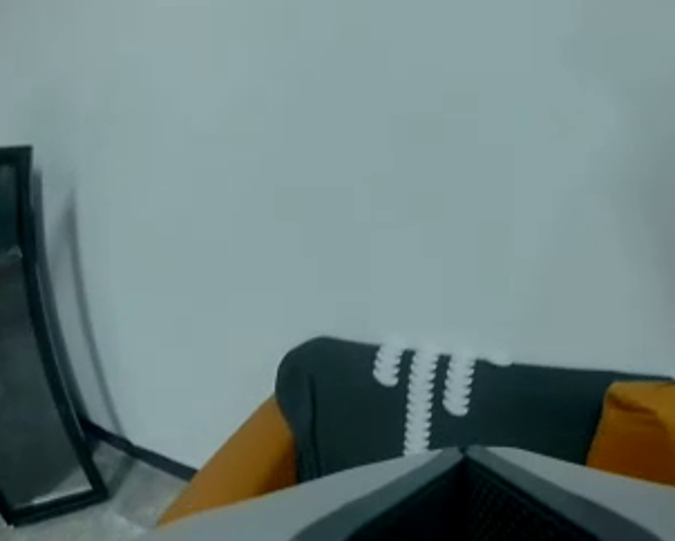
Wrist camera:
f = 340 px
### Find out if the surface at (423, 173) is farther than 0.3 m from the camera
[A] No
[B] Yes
B

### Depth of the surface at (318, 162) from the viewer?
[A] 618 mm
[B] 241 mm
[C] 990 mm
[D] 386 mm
A

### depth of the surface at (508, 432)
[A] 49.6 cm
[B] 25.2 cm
A

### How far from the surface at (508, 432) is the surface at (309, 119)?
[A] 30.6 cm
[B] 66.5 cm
B

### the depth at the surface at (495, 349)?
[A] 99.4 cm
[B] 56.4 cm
B

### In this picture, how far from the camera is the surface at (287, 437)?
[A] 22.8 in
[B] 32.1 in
A

